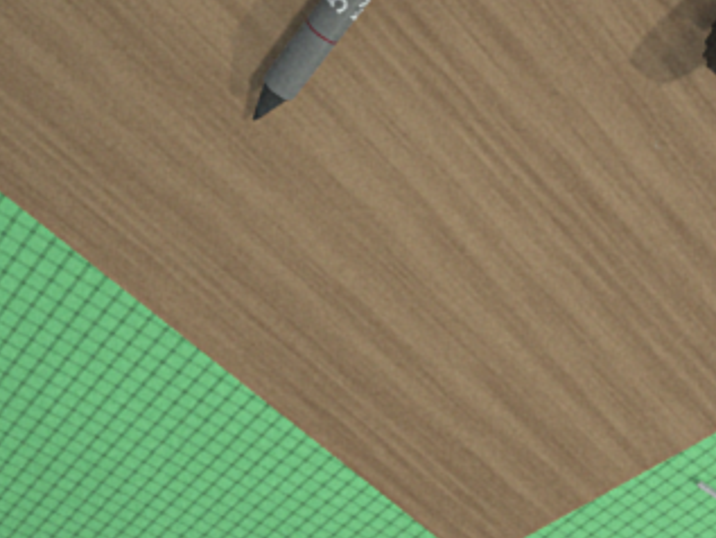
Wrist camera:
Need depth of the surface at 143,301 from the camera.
406 millimetres.
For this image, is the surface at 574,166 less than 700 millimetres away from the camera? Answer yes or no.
Yes.
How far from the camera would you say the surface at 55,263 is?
399 millimetres.
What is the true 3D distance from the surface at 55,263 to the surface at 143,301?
41 millimetres.
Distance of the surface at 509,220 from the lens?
372 millimetres.
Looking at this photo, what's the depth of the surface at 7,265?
401 millimetres.
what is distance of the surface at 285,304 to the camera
403 millimetres.
